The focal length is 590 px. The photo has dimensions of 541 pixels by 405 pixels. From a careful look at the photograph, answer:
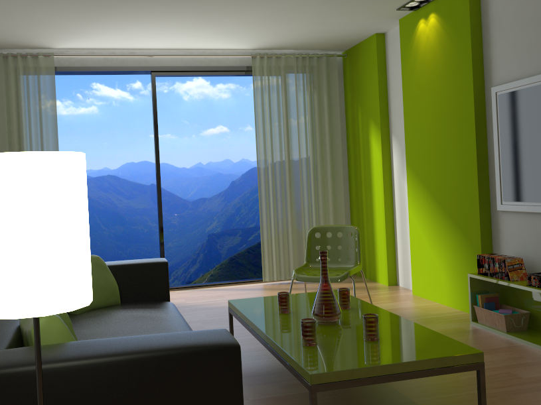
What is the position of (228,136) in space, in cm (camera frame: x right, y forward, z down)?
(-92, 1272, -143)

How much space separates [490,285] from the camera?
456cm

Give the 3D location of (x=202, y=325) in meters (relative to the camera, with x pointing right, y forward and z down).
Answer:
(-0.56, 4.83, 1.00)

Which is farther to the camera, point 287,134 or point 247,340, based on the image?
point 287,134

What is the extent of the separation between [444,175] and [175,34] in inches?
112

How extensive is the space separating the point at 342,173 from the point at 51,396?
5537 mm

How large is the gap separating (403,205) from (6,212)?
5.03m

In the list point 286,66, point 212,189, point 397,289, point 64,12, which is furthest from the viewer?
point 212,189

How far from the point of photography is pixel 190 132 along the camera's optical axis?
12649 millimetres

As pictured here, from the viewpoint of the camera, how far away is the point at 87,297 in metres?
1.50

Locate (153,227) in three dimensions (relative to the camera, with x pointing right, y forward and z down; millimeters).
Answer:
(-2517, 12527, 539)

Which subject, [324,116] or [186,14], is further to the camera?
[324,116]

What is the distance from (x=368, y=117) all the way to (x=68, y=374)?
5.14m

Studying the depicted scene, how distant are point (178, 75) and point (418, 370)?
4767 millimetres

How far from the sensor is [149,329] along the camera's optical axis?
321cm

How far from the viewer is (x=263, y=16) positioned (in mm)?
5239

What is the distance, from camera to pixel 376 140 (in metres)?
6.25

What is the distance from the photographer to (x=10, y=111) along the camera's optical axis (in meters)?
5.87

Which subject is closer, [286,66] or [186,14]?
[186,14]

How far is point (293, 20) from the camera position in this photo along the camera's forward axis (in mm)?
5429

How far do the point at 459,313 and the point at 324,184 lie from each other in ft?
7.90

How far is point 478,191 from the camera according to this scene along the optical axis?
15.2ft

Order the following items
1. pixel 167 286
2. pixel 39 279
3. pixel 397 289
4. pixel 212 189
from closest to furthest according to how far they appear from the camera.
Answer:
pixel 39 279, pixel 167 286, pixel 397 289, pixel 212 189
